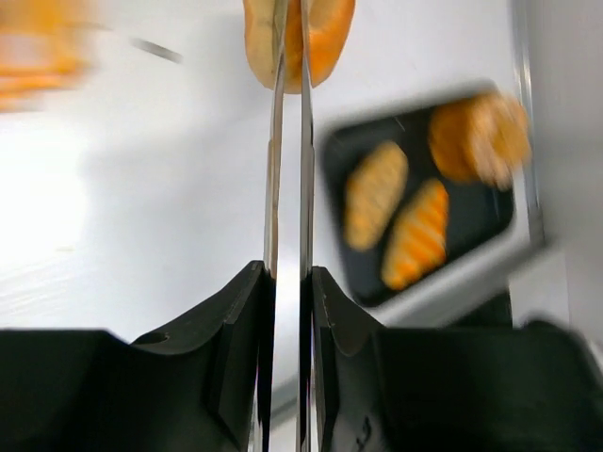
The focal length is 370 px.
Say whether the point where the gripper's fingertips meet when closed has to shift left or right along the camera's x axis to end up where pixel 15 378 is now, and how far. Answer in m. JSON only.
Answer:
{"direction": "left", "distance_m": 0.018}

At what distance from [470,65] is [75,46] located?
0.51 metres

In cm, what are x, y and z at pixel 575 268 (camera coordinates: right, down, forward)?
(52.3, 7.5, 70.0)

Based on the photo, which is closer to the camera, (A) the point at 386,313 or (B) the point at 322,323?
(B) the point at 322,323

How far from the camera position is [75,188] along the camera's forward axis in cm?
31.7

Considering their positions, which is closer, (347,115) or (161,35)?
(161,35)

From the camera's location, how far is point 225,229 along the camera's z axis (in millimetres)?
388

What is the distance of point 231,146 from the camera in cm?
38.1

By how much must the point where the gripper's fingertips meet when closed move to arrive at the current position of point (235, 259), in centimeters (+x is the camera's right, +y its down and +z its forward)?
(-6.5, 1.5, 24.7)

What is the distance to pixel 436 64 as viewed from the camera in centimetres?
51.1

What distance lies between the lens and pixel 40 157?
0.30 metres

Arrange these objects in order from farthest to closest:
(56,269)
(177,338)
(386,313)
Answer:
(386,313) > (56,269) > (177,338)

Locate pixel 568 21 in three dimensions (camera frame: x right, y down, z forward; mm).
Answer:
(409, -319, 561)

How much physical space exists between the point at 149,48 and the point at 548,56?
60.6cm

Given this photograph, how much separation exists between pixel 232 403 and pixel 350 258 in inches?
15.26

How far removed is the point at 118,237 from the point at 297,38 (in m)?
0.26

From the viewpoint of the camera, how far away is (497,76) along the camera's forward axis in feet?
1.89

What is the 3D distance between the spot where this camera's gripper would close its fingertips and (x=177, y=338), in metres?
0.08

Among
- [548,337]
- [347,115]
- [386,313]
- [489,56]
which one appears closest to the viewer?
[548,337]

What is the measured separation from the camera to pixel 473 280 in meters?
0.61

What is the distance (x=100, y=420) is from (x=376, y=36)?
1.653ft

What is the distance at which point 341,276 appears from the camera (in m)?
0.47

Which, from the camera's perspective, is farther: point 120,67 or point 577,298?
point 577,298

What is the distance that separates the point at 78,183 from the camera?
318 mm

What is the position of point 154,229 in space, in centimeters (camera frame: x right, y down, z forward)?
(-14.1, 0.0, 35.3)

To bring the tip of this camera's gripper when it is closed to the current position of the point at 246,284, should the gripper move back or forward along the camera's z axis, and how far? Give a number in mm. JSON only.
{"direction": "back", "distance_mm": 31}

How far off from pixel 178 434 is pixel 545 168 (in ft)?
2.50
